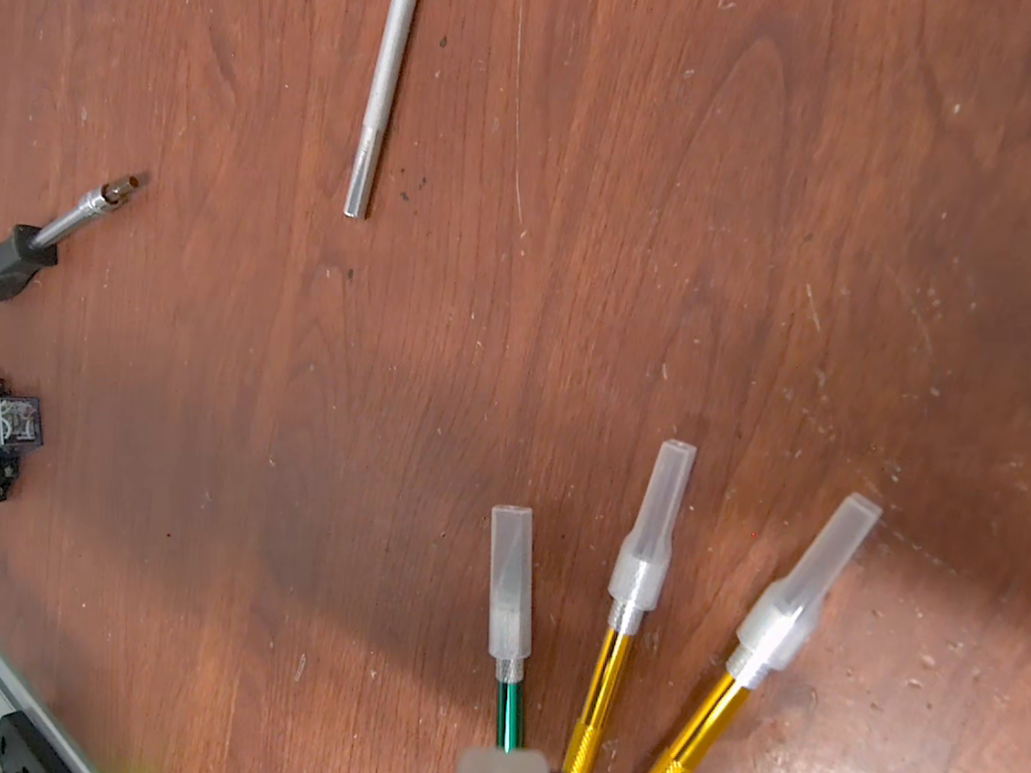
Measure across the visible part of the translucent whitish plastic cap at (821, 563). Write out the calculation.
True size: about 4.8 cm
Opposite edges: (738, 682), (866, 499)
Apparent size = sqrt((866 - 738)^2 + (682 - 499)^2) = 223 px
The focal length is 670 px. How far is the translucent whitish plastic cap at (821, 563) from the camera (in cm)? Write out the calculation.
Distance from the camera = focal length * true size / apparent size = 670 * 4.8 / 223 = 14.4 cm
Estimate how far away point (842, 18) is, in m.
0.147
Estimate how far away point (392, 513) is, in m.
0.225
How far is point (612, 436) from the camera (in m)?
0.179
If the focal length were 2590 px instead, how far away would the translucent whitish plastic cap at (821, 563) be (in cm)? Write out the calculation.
Distance from the camera = focal length * true size / apparent size = 2590 * 4.8 / 223 = 55.7 cm
